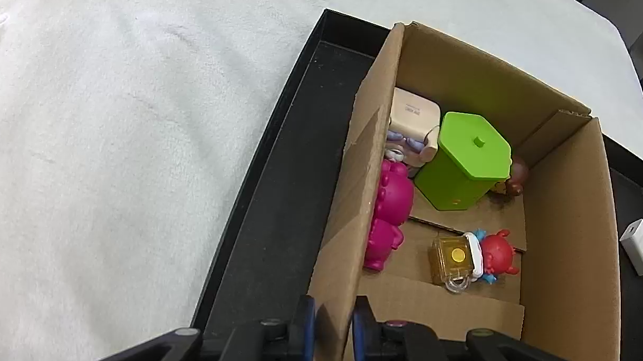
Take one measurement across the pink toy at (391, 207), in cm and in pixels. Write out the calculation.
Actual size ~ 6.3 cm
Endpoints: (380, 270), (400, 163)
Size in the image = sqrt((400 - 380)**2 + (270 - 163)**2) = 109 px
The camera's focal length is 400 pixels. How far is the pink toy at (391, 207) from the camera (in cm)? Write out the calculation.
Distance from the camera = focal length * actual size / size in the image = 400 * 6.3 / 109 = 23.1 cm
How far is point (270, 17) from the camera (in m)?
0.308
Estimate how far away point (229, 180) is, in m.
0.238
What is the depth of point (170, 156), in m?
0.233
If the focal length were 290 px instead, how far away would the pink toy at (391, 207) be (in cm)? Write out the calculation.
Distance from the camera = focal length * actual size / size in the image = 290 * 6.3 / 109 = 16.8 cm
